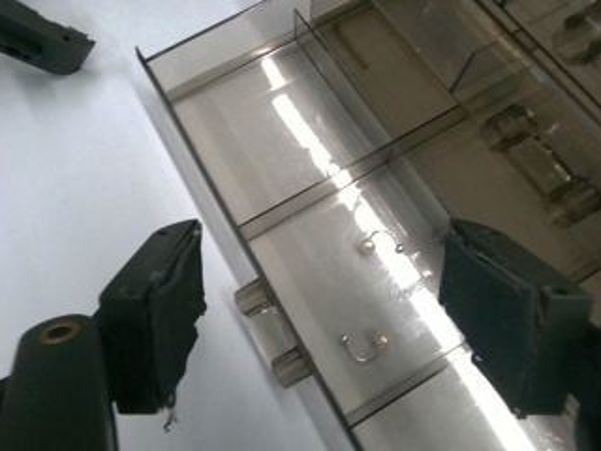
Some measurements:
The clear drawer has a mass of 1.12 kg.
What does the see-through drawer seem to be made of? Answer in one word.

Plastic

Is point [138, 384] nearer the camera than point [387, 183] is? (Y/N)

Y

Which one is farther, camera-wise: point [493, 410] or the drawer at [314, 177]?

drawer at [314, 177]

Say the depth of point [581, 155]. Answer in centimeters. Number only.

10.2

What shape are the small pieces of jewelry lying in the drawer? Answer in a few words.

Horseshoe-shaped with ball ends

Need depth of point [414, 136] from the camera. Answer in centimeters. Number only.

16.4

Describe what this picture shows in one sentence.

A robot gripper with dark fingers is above an open, clear divided drawer holding two small curved pieces of jewelry, next to a white surface.

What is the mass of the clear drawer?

The clear drawer has a mass of 1.12 kg.

